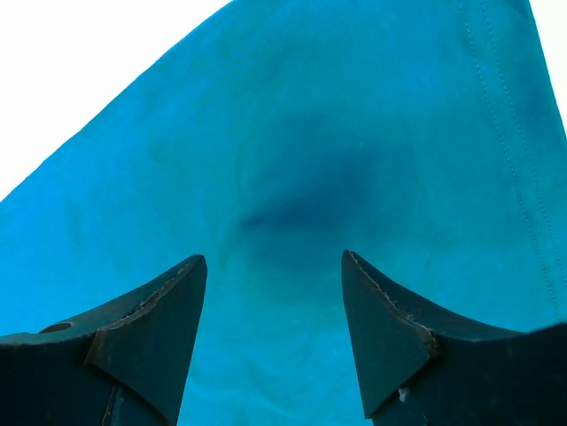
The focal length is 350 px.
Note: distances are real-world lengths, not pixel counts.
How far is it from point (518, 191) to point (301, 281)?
0.11 metres

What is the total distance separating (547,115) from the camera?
0.14 metres

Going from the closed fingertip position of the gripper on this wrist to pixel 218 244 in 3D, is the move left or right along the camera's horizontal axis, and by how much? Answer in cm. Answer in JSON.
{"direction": "left", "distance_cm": 2.9}

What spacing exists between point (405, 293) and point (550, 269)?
0.354ft

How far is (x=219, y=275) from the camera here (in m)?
0.19

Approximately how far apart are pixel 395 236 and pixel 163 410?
11.8 centimetres

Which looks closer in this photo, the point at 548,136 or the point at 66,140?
the point at 548,136

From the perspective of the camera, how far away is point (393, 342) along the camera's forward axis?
0.08 m

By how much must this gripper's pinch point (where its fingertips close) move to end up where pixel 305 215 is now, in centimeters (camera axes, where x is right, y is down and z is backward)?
(1.5, -1.9, -1.9)

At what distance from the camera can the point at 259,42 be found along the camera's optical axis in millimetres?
142

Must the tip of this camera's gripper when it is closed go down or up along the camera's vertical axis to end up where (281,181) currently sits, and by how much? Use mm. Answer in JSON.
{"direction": "up", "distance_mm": 35}

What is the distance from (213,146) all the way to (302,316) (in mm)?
101

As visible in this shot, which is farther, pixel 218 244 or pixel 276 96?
pixel 218 244

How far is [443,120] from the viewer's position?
0.14 metres

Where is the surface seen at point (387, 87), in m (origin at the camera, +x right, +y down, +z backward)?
(0.041, -0.052, -0.141)

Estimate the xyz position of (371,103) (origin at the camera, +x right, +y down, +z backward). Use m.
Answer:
(0.036, -0.046, -0.144)

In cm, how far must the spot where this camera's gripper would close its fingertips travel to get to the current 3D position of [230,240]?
3.9

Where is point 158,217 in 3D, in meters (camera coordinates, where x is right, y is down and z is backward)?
(-0.066, 0.001, -0.182)

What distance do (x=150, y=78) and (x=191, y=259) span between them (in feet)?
0.27

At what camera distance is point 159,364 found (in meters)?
0.10

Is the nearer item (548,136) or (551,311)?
(548,136)

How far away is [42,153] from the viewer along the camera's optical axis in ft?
0.58

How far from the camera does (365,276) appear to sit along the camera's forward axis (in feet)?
0.36

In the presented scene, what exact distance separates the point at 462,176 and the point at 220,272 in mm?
127

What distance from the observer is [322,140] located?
0.502 feet
